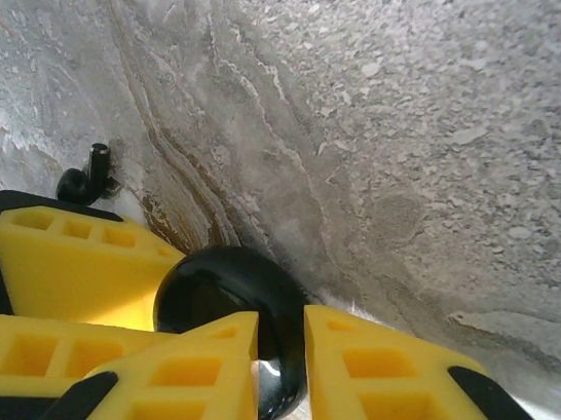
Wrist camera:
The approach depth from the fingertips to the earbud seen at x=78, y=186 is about 6.2 cm.
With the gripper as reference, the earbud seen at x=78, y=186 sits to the left.
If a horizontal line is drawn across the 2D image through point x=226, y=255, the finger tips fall below it.
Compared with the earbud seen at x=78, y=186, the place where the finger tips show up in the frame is lower.
